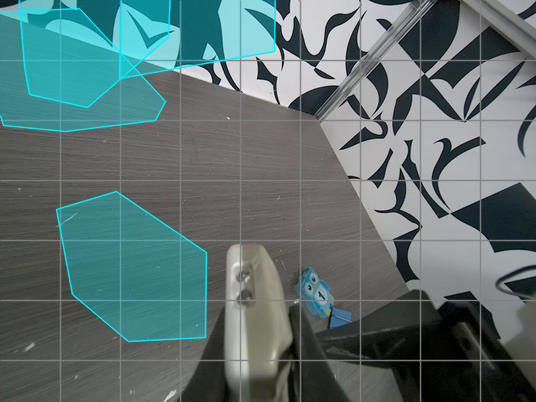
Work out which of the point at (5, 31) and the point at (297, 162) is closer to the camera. point at (5, 31)
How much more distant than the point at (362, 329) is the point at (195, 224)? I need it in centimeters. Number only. 20.7
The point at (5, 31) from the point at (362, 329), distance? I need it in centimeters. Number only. 57.0
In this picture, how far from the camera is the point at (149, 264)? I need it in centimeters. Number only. 28.1
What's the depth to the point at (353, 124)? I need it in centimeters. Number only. 76.6
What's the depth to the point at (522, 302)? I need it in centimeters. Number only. 49.8
